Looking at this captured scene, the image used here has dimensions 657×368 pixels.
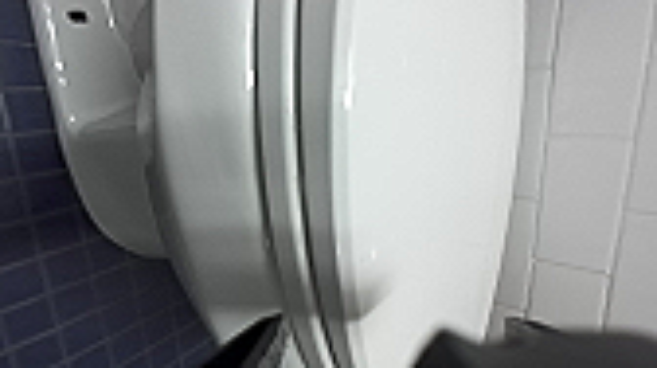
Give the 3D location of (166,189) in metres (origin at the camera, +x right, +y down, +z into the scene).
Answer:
(-0.078, -0.002, 0.175)

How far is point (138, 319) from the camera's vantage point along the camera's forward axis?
0.554 metres

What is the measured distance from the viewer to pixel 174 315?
1.981 ft

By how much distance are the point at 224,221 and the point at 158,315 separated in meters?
0.506

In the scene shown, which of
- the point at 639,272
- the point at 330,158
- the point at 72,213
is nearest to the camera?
the point at 330,158

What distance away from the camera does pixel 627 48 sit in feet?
1.290

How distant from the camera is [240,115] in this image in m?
0.151

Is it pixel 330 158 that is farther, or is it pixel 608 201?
pixel 608 201

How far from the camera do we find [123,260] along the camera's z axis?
0.527 meters

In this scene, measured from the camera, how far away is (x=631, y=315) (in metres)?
0.410

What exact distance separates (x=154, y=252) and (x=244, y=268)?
39.1 cm

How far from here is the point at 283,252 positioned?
0.161 metres

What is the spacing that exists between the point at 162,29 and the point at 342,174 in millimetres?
103

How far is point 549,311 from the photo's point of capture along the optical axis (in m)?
0.458

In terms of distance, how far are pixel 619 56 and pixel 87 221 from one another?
2.295ft

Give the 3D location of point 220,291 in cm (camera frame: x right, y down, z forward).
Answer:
(-5.4, 5.2, 18.6)

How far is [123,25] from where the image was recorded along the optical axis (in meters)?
0.456

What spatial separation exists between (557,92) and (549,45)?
0.060 meters

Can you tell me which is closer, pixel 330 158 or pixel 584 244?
pixel 330 158

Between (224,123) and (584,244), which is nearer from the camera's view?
(224,123)

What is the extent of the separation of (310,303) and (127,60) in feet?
1.507

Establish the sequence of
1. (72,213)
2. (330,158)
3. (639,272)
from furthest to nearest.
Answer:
1. (72,213)
2. (639,272)
3. (330,158)

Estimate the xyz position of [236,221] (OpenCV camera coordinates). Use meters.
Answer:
(-0.041, 0.013, 0.166)
